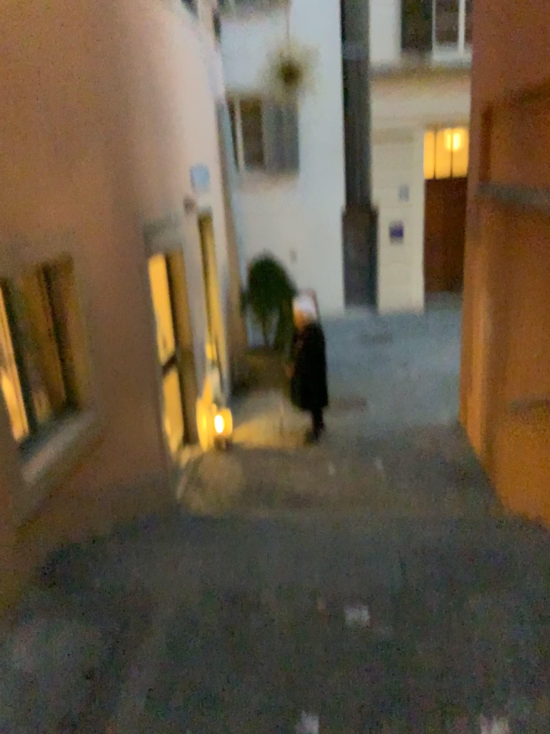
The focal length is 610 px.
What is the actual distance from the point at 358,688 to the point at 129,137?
3.87 m

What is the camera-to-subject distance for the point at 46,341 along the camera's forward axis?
3.42 metres

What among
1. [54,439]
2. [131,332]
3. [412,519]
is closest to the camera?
[54,439]

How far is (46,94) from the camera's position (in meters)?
3.14

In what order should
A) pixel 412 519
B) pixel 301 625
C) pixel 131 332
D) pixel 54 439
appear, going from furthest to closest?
pixel 131 332 → pixel 412 519 → pixel 54 439 → pixel 301 625

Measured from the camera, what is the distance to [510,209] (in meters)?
4.55

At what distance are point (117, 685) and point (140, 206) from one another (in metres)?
3.47

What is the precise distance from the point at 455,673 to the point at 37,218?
270 cm

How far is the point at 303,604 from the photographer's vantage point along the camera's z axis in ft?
8.57

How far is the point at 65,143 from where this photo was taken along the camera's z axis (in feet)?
11.1

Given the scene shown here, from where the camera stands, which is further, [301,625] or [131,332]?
[131,332]

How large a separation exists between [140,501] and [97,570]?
1.53 m

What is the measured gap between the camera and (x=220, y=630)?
2484 mm

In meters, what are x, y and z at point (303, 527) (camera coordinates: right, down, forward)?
(0.16, 0.92, 3.36)

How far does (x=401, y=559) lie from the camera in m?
2.92

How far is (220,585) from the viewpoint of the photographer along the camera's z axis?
279 cm

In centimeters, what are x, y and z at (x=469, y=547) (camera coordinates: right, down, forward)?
(94, 90, 294)

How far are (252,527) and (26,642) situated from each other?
1.29 m

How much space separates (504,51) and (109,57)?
2689 millimetres

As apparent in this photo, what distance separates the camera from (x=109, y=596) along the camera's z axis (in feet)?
9.01

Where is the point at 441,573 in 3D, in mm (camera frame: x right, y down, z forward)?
(756, 968, 2773)
